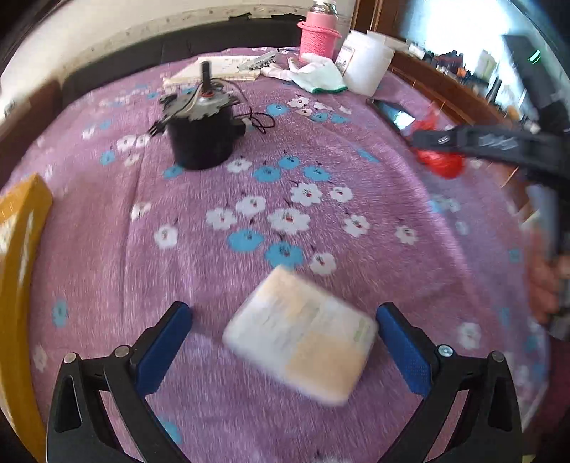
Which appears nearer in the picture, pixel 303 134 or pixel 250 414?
pixel 250 414

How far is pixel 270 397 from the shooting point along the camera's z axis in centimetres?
9.2

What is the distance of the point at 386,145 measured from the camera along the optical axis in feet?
0.702

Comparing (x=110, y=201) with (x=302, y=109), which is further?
(x=302, y=109)

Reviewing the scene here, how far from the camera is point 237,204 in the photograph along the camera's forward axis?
15.5cm

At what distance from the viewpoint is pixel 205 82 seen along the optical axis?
133 mm

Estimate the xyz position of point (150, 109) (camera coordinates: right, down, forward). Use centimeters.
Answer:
(-19.8, -19.2, 23.8)

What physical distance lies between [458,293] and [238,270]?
0.169 m

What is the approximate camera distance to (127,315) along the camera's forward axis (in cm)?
10.5

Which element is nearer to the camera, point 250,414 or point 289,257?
point 250,414

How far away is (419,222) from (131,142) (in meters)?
0.313

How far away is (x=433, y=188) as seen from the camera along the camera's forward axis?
19.2 cm

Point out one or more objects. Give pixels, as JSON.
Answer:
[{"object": "yellow box", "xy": [16, 285]}, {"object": "pale tissue pack", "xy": [301, 337]}]

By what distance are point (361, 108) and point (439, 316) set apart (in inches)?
11.32

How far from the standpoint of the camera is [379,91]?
0.316 meters

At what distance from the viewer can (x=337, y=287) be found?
0.421 feet

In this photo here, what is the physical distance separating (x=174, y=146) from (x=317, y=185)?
127 mm

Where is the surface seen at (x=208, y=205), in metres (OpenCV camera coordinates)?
(-0.056, -0.025, 0.153)
